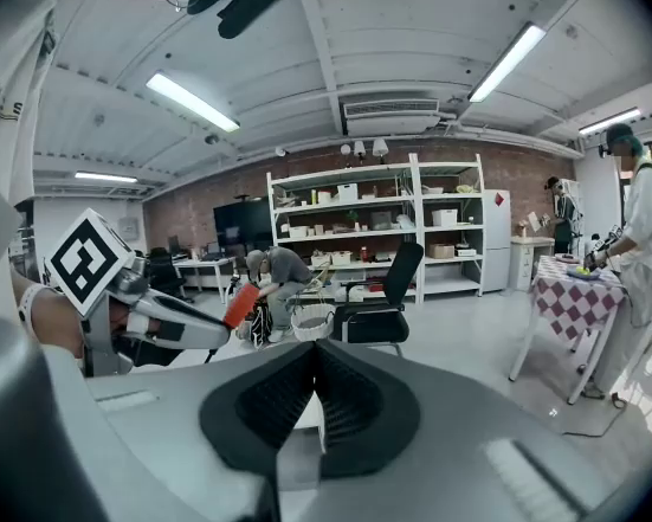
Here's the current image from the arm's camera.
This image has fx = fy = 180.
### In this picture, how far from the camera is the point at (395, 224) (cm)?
225.3 cm, roughly.

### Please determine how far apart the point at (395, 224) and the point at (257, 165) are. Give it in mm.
~2556 mm

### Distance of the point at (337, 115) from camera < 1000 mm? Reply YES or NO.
NO

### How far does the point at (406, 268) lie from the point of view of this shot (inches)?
43.1 in from the camera.

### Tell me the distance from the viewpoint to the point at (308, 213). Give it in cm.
Roughly 278.8 cm.

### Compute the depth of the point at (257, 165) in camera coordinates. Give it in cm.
284.0 cm from the camera.

